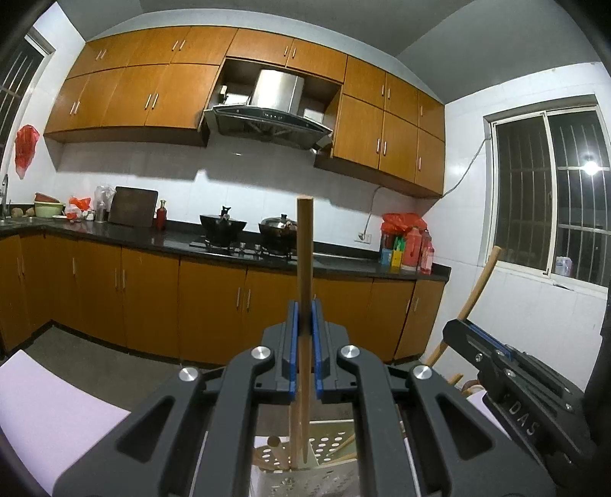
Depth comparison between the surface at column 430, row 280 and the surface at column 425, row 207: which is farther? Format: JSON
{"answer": "surface at column 425, row 207"}

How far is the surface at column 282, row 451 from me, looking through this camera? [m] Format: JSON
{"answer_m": 0.20}

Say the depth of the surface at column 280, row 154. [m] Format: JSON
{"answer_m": 1.78}

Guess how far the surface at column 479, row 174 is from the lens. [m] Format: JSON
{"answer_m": 1.45}

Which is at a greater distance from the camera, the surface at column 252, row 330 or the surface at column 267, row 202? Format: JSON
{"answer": "surface at column 267, row 202"}

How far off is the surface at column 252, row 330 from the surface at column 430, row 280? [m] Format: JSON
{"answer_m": 1.35}

